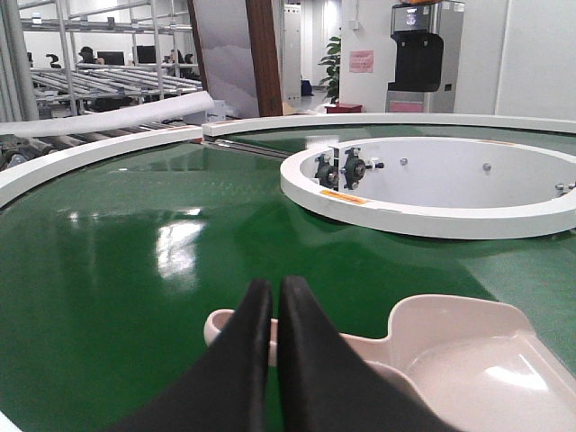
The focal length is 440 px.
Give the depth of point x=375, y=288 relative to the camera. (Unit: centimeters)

49.4

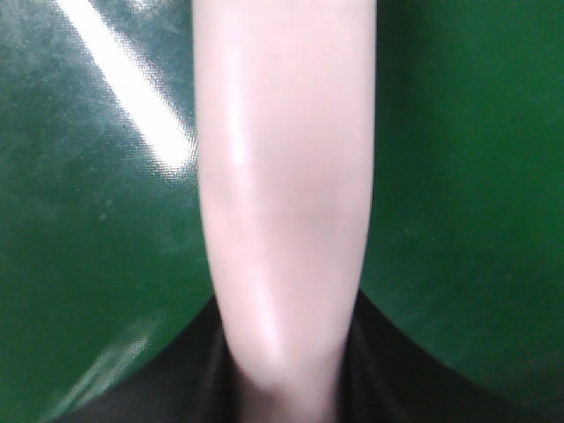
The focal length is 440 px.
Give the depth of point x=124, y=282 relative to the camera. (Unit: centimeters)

19.8

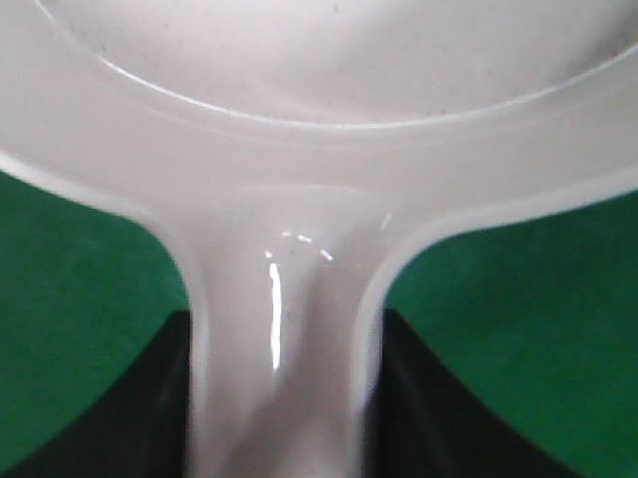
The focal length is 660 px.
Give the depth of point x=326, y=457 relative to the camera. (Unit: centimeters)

7.5

